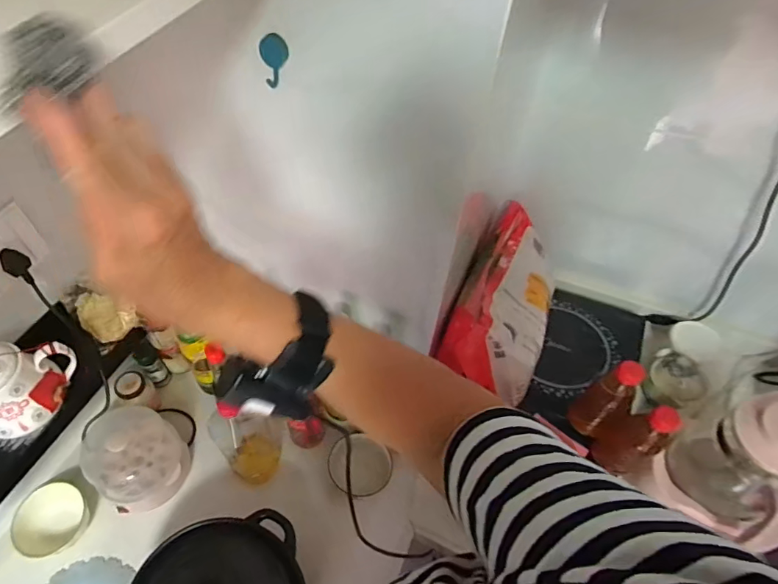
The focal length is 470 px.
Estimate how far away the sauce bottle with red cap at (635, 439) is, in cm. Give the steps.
Endpoints: (592, 459), (682, 422)
Physical size ≈ 14.3 cm
Size in the image = √((682 − 592)² + (459 − 422)²) = 97 px
Depth = focal length × physical size ÷ size in the image = 470 × 14.3 ÷ 97 = 69.3 cm
